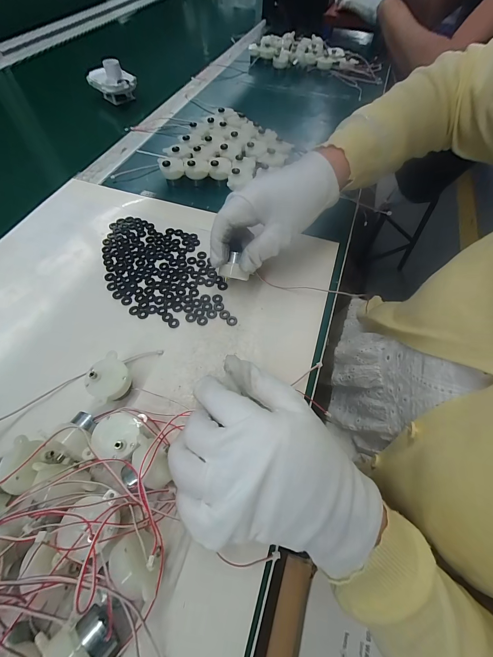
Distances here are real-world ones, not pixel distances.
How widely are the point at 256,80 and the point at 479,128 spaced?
1.636 ft

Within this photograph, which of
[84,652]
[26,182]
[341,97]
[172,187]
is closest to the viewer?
[84,652]

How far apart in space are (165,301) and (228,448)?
170mm

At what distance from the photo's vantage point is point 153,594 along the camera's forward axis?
151mm

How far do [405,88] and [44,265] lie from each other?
419 millimetres

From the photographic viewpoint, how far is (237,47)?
65.6cm

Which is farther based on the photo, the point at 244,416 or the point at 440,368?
the point at 440,368

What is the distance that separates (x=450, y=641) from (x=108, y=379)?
11.00 inches

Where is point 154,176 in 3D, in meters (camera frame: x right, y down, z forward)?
(-0.133, -0.220, 0.394)

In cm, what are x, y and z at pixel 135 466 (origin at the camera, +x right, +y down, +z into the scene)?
(-7.5, 9.3, 18.4)

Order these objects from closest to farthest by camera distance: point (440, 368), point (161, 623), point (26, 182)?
point (161, 623) < point (440, 368) < point (26, 182)

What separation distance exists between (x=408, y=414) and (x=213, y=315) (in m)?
0.20

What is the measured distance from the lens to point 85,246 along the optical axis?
12.51 inches

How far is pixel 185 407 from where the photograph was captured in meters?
0.23

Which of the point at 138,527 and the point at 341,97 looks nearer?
the point at 138,527

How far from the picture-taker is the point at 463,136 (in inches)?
11.03

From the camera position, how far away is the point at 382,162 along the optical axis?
0.28 metres

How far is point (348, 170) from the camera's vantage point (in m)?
0.27

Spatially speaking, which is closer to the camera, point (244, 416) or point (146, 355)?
point (244, 416)

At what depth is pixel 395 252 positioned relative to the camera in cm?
115.3

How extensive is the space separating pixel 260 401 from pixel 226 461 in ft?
0.16

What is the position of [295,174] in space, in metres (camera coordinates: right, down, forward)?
(0.048, -0.149, 0.263)

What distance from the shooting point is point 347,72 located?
0.57 m
